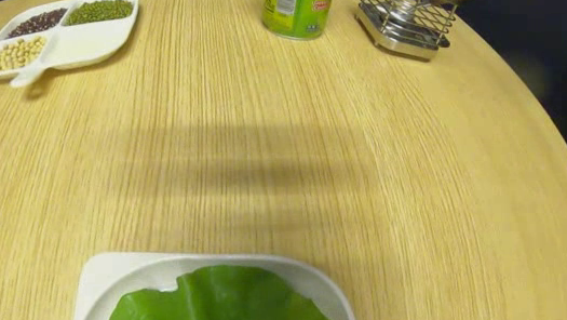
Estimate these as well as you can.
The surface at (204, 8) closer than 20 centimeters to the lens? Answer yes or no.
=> no
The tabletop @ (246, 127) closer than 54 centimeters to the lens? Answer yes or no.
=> yes
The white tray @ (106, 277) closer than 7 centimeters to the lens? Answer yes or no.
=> no
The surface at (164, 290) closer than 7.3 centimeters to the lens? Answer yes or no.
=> no
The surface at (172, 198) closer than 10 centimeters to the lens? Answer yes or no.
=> no
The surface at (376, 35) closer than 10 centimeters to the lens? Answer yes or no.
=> no
